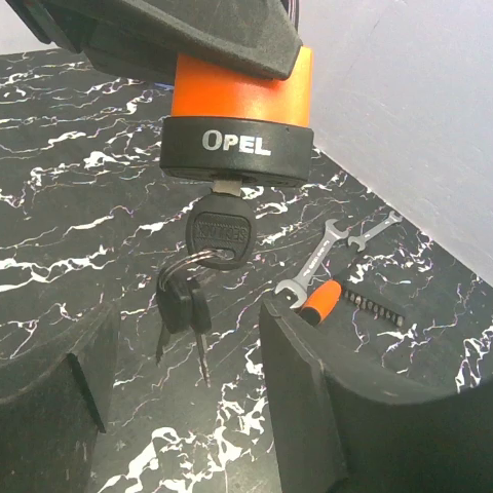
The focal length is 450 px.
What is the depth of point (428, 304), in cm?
54.4
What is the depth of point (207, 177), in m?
0.147
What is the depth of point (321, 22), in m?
0.645
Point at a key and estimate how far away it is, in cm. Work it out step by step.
Position in the image: (221, 223)
Edges: (220, 180), (220, 269)
Span in pixels = 269 − 180 = 89 px
Actual span ≈ 2.8 cm
Distance = focal length × actual span / span in pixels = 450 × 2.8 / 89 = 14.2 cm
